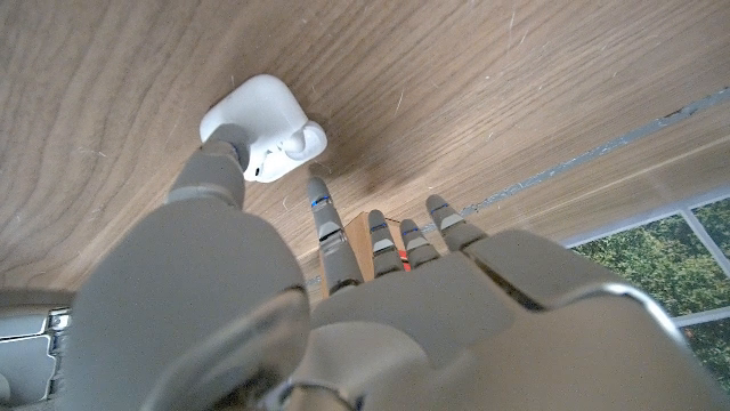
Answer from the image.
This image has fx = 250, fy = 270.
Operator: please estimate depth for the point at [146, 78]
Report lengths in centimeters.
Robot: ~12.4 cm.
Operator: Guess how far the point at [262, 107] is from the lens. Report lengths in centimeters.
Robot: ~13.0 cm.
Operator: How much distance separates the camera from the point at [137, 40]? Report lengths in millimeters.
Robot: ~111 mm.
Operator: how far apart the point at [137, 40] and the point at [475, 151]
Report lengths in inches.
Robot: ~8.6 in.
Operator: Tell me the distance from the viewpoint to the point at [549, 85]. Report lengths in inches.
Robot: ~6.6 in.
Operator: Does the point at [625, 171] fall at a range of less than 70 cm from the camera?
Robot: Yes.
